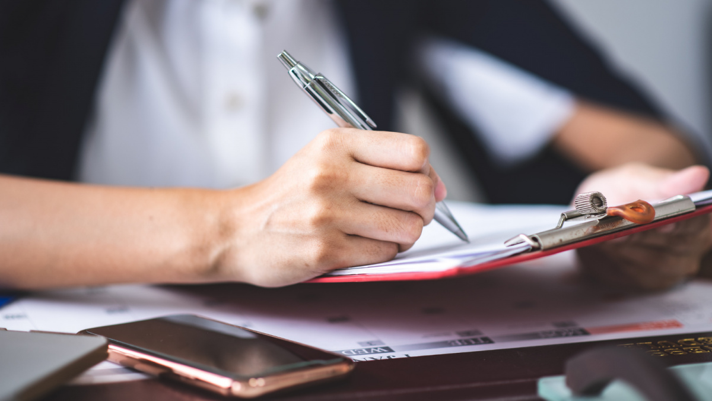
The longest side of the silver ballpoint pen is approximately 14.6 cm.
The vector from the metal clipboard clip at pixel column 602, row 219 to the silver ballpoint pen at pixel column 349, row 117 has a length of 14.4 cm.
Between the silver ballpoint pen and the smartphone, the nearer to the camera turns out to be the smartphone.
